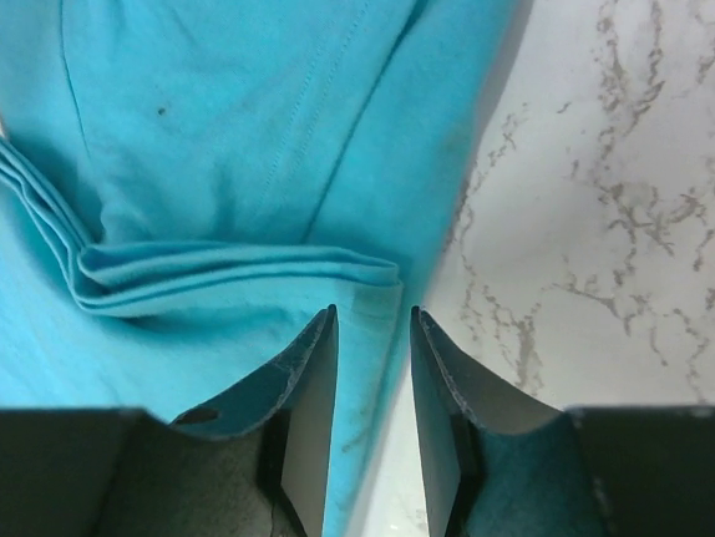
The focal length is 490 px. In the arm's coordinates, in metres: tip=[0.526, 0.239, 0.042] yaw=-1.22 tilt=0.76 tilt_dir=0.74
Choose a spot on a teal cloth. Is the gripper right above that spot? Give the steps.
Teal cloth: pixel (233, 157)
Where the gripper would land: (385, 312)
Gap right in the image ≈ -0.054 m
Gap up in the image ≈ 0.051 m
Image right, in the arm's axes = (cos(yaw), sin(yaw)) = (cos(-1.22), sin(-1.22)) = (0.344, -0.939)
Image up, in the arm's axes = (-sin(yaw), cos(yaw)) = (0.939, 0.344)
Move = gap right × image right + gap up × image up = -0.054 × (0.344, -0.939) + 0.051 × (0.939, 0.344) = (0.029, 0.068) m
New position = tip + move = (0.526, 0.239) + (0.029, 0.068) = (0.555, 0.307) m
Length of the move = √(0.029² + 0.068²) = 0.074 m
Lined up (within 0.02 m)? 0.074 ≥ 0.02, so no
